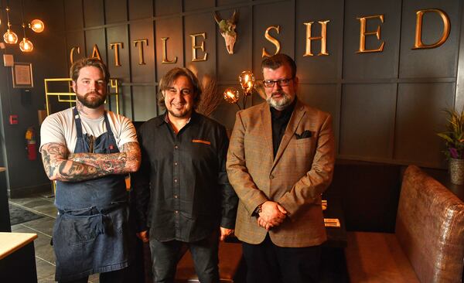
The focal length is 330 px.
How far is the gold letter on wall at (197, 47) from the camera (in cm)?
450.8
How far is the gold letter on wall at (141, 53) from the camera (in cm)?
502.3
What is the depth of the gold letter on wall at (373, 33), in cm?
332.4
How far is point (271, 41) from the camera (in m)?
3.906
